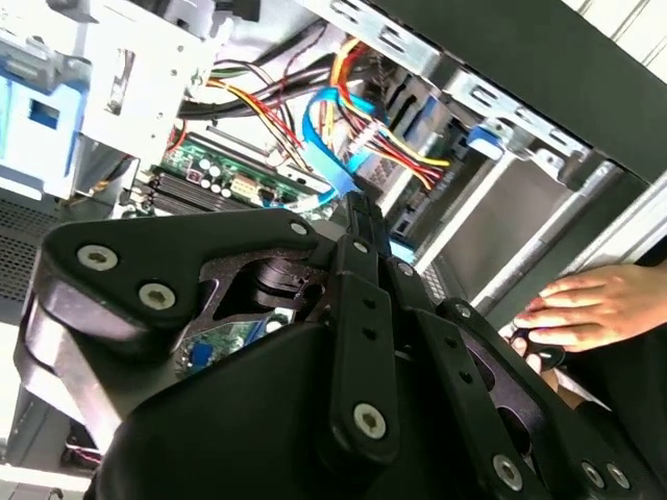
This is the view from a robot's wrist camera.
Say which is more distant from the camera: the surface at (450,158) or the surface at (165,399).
The surface at (450,158).
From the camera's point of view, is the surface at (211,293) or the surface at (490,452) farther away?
The surface at (211,293).
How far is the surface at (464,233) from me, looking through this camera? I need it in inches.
Around 12.9 in.
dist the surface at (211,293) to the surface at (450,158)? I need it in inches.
Around 6.0 in.
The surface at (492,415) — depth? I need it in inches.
Around 3.1 in.
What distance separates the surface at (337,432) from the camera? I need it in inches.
Around 2.4 in.
